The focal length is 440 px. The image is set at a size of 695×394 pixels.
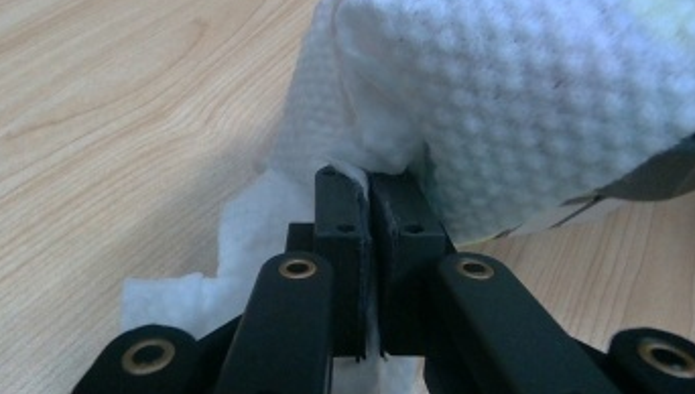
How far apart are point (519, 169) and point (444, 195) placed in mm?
18

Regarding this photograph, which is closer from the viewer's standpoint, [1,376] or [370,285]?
[370,285]

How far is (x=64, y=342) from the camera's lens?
122 millimetres

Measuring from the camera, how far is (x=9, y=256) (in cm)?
13.1

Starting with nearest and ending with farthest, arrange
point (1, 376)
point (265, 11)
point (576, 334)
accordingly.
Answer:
point (1, 376) → point (576, 334) → point (265, 11)

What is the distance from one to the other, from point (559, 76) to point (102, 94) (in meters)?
0.167

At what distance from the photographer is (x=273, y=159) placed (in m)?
0.157

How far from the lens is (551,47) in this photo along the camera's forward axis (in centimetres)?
7.3

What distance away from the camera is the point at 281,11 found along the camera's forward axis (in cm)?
21.9

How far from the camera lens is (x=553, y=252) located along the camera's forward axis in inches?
6.81

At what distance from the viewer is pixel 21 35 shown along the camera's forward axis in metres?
0.178

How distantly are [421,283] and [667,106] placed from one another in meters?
0.054

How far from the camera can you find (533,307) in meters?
0.064

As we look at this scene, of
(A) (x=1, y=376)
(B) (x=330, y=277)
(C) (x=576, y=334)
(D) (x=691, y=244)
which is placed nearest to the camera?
(B) (x=330, y=277)

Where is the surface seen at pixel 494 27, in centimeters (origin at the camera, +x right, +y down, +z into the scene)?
(2.5, -2.9, 7.5)

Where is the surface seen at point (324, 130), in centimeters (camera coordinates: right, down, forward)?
(-0.6, -1.7, 11.3)

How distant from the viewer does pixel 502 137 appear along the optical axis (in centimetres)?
8.1

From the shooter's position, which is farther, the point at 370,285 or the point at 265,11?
the point at 265,11

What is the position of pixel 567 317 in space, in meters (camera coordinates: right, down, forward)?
(0.077, 0.042, 0.159)

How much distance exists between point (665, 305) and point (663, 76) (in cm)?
12.4

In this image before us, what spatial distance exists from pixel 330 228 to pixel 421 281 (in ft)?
0.060

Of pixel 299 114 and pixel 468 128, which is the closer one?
pixel 468 128

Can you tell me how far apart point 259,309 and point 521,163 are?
53 millimetres
